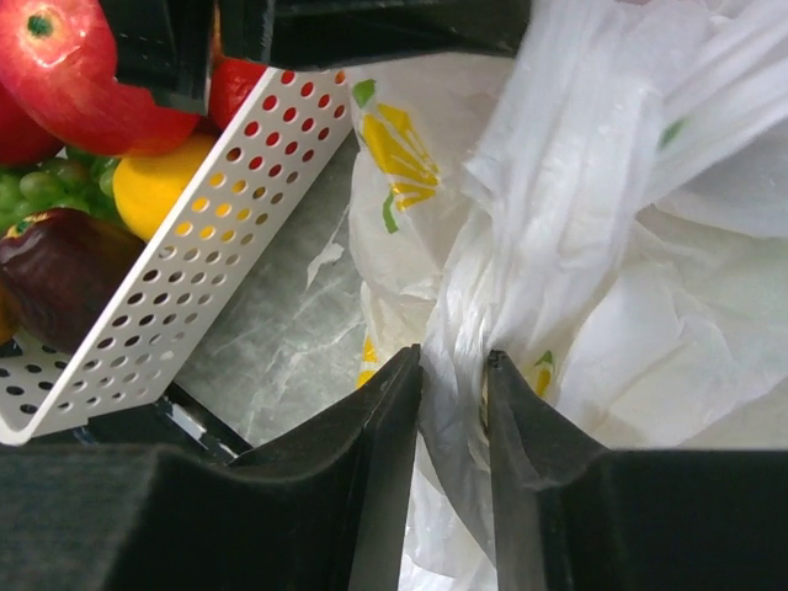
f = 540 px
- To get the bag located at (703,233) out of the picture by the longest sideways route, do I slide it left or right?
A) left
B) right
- A) left
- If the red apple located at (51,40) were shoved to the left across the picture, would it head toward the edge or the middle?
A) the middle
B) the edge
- B) the edge
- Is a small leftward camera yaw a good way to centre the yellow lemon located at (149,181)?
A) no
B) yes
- B) yes
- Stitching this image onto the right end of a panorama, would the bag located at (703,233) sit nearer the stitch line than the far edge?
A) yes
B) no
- B) no
